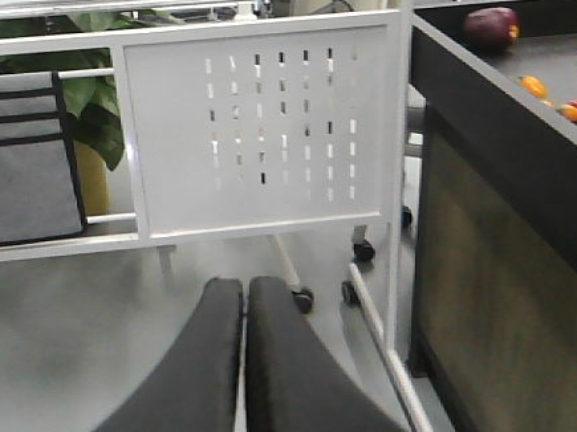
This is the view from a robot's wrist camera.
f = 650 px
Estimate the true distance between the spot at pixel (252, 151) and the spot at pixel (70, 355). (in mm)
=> It's about 725 mm.
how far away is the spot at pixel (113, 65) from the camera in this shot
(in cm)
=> Somewhere near 99 cm.
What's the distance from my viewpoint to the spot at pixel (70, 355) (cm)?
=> Somewhere near 150 cm.
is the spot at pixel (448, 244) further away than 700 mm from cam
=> yes
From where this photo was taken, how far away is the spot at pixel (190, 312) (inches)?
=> About 64 in.
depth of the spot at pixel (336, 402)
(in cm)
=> The camera is 8 cm from the spot at pixel (336, 402).
